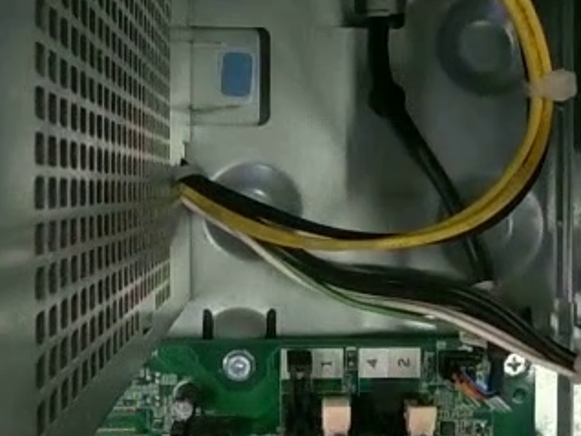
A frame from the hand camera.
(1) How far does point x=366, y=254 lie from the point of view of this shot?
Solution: 7.7in.
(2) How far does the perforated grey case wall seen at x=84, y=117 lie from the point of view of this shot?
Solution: 3.3in.
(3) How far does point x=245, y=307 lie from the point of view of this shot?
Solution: 7.9in.
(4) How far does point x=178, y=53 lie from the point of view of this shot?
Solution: 6.8in.
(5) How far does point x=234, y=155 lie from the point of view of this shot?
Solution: 7.9in.
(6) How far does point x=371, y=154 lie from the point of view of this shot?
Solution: 7.9in.
